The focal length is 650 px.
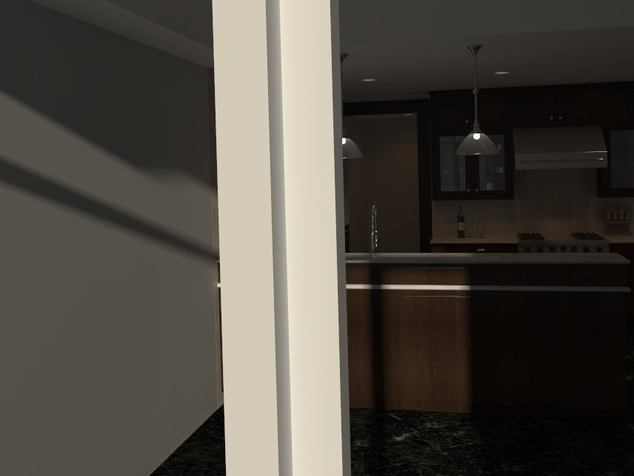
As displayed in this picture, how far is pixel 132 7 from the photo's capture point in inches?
119

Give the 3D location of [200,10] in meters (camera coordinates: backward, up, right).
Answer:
(-3.78, 1.34, -0.69)

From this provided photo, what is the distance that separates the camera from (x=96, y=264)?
3330 millimetres

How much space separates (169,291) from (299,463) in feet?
11.2

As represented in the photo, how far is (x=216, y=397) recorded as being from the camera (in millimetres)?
4915

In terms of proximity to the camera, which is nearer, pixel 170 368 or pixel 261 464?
pixel 261 464

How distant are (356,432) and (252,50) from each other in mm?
3985

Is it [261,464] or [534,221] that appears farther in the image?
[534,221]

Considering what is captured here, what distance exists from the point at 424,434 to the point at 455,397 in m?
0.40

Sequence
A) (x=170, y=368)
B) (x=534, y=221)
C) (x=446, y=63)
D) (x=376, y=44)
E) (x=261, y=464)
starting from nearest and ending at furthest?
(x=261, y=464)
(x=170, y=368)
(x=376, y=44)
(x=446, y=63)
(x=534, y=221)

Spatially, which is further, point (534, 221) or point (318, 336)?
point (534, 221)

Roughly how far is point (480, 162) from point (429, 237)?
110 centimetres

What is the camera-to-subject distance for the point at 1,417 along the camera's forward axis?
2693 millimetres

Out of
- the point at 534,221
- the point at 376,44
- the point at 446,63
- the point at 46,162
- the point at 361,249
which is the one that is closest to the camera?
the point at 46,162

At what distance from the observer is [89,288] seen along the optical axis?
3278mm

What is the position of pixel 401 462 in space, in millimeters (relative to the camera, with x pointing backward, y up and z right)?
(-3963, -1309, 500)

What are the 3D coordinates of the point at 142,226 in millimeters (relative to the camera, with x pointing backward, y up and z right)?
(-3780, 68, -998)

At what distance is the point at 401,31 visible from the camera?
434 cm

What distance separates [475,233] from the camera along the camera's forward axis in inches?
303

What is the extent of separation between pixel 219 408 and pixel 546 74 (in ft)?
14.0

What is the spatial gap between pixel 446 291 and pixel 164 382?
1941 mm

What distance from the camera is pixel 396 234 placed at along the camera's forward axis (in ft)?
37.6

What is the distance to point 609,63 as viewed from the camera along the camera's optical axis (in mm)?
5557
